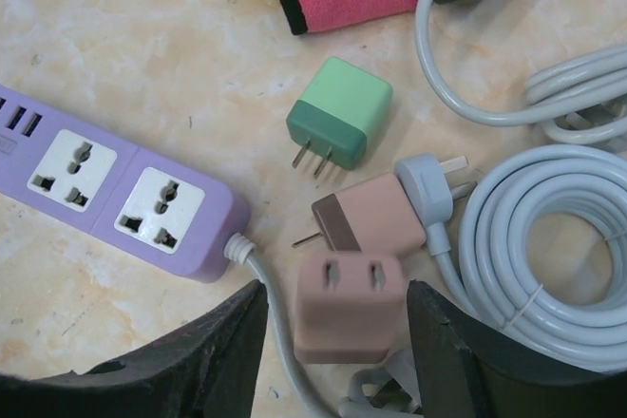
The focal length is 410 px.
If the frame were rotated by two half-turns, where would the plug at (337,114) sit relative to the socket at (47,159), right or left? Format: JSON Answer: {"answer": "right"}
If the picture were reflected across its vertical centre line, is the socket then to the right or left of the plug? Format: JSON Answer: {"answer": "right"}
